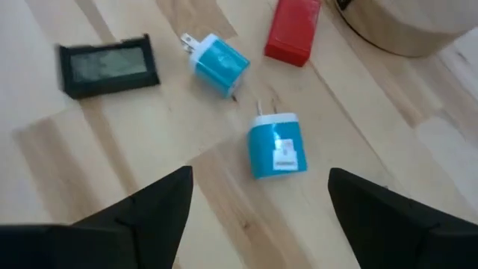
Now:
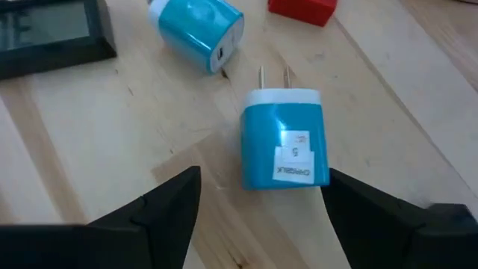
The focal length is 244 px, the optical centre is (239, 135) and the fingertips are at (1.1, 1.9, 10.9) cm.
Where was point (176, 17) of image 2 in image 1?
[208, 64]
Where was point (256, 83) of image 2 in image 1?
[255, 110]
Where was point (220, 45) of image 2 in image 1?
[235, 82]
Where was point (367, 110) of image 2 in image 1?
[329, 123]
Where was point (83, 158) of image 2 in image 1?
[139, 152]
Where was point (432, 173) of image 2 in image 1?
[367, 164]
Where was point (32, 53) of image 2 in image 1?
[109, 82]
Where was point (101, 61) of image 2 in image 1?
[149, 86]
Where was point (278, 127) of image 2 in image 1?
[274, 138]
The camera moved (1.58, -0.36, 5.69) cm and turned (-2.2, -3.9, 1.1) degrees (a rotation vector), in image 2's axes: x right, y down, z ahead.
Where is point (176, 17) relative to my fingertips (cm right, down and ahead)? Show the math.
In image 1: (208, 64)
Lens distortion: small
Corrected for the turn = (208, 64) rotated by (2.2, 3.9, -1.1) degrees = (223, 55)
Disparity in x = 223 - 176 = 47 px
Pixels from centre = 223 - 239 = -16 px
Depth = (focal length * move right - pixels from centre * move ahead) / disparity = (244 * 1.58 - (-16) * 5.69) / 47 = (385.52 - (-91.04)) / 47 = 476.56 / 47 = 10.1 cm
Right of the camera = (x - centre x) * depth / focal length = (176 - 239) * 10.1 / 244 = -2.6 cm
Down from the camera = (y - centre y) * depth / focal length = (17 - 135) * 10.1 / 244 = -4.9 cm
Offset = (right, down, depth) - fingertips = (-2.6, -4.9, 10.1) - (1.1, 1.9, 10.9) = (-3.7, -6.8, -0.8) cm
Would the fingertips close on that exact spot? no
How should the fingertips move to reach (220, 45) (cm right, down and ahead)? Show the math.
In image 1: (235, 82)
Lens distortion: small
Corrected for the turn = (235, 82) rotated by (2.2, 3.9, -1.1) degrees = (251, 72)
Disparity in x = 251 - 220 = 31 px
Pixels from centre = 251 - 239 = 12 px
Depth = (focal length * move right - pixels from centre * move ahead) / disparity = (244 * 1.58 - 12 * 5.69) / 31 = (385.52 - 68.28) / 31 = 317.24 / 31 = 10.2 cm
Right of the camera = (x - centre x) * depth / focal length = (220 - 239) * 10.2 / 244 = -0.8 cm
Down from the camera = (y - centre y) * depth / focal length = (45 - 135) * 10.2 / 244 = -3.8 cm
Offset = (right, down, depth) - fingertips = (-0.8, -3.8, 10.2) - (1.1, 1.9, 10.9) = (-1.9, -5.7, -0.7) cm
Would the fingertips close on that exact spot? no
